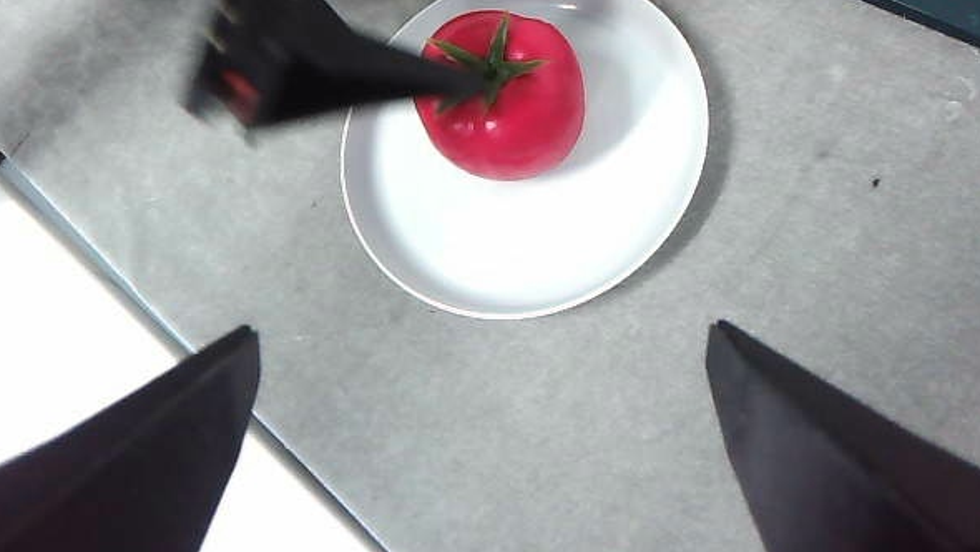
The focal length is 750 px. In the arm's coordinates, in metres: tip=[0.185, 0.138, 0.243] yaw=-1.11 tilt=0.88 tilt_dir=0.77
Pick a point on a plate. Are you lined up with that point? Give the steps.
Plate: at (605, 221)
Going straight down, the gripper lands at: (662, 462)
Gap right in the picture ≈ -0.015 m
Gap up in the picture ≈ 0.105 m
Picture right, in the arm's axes = (cos(yaw), sin(yaw)) = (cos(-1.11), sin(-1.11)) = (0.445, -0.896)
Picture up, in the arm's axes = (-sin(yaw), cos(yaw)) = (0.896, 0.445)
Move = gap right · picture right + gap up · picture up = -0.015 · (0.445, -0.896) + 0.105 · (0.896, 0.445) = (0.087, 0.060) m
New position = tip + move = (0.185, 0.138) + (0.087, 0.060) = (0.272, 0.198) m
Distance to move = √(0.087² + 0.060²) = 0.106 m
Lined up (within 0.02 m)? 0.106 ≥ 0.02, so no
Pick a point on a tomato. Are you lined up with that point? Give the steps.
Tomato: at (505, 97)
Going straight down, the gripper lands at: (662, 462)
Gap right in the picture ≈ -0.043 m
Gap up in the picture ≈ 0.139 m
Picture right, in the arm's axes = (cos(yaw), sin(yaw)) = (cos(-1.11), sin(-1.11)) = (0.445, -0.896)
Picture up, in the arm's axes = (-sin(yaw), cos(yaw)) = (0.896, 0.445)
Move = gap right · picture right + gap up · picture up = -0.043 · (0.445, -0.896) + 0.139 · (0.896, 0.445) = (0.105, 0.100) m
New position = tip + move = (0.185, 0.138) + (0.105, 0.100) = (0.290, 0.238) m
Distance to move = √(0.105² + 0.100²) = 0.145 m
Lined up (within 0.02 m)? 0.145 ≥ 0.02, so no
